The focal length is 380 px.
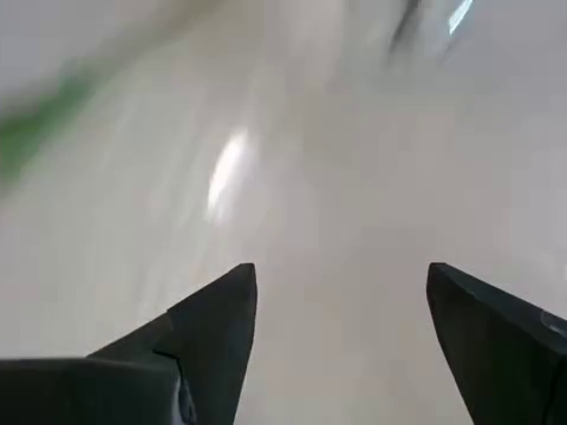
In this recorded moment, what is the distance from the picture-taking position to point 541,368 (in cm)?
5.9

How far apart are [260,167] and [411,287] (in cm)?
15.3

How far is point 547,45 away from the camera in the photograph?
0.999ft

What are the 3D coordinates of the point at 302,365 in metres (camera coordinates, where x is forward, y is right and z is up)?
(0.296, 0.016, -0.119)

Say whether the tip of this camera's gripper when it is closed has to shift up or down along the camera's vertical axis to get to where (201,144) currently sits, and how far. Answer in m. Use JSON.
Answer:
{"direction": "up", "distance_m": 0.073}

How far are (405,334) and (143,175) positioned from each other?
0.240 meters

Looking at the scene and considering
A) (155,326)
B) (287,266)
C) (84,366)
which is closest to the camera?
(84,366)

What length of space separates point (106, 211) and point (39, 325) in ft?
0.324

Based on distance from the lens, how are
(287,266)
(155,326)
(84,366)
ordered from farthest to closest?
(287,266) → (155,326) → (84,366)

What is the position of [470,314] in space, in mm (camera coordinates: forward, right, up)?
(80, 40, -22)

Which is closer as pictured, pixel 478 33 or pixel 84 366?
pixel 84 366

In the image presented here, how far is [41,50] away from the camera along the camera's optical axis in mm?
301

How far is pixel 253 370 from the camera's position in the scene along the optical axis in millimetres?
296

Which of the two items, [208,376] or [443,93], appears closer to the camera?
[208,376]

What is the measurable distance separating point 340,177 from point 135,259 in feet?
0.559

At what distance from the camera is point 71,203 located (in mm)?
300

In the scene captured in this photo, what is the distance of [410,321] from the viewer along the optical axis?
297 millimetres

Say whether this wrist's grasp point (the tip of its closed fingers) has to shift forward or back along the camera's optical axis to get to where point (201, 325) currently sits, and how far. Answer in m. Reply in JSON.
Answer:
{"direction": "back", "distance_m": 0.038}

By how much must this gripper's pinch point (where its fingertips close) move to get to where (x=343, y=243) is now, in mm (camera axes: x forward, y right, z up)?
(191, 30, -5)

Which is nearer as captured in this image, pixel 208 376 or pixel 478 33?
pixel 208 376

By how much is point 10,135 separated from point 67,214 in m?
0.072

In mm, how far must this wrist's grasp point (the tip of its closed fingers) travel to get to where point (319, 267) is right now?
192

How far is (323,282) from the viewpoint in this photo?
29.9 cm

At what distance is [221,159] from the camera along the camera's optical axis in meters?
0.301

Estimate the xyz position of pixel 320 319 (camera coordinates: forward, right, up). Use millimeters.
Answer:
(297, 30, -84)

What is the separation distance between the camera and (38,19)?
30.2cm

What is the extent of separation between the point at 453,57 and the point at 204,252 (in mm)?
254
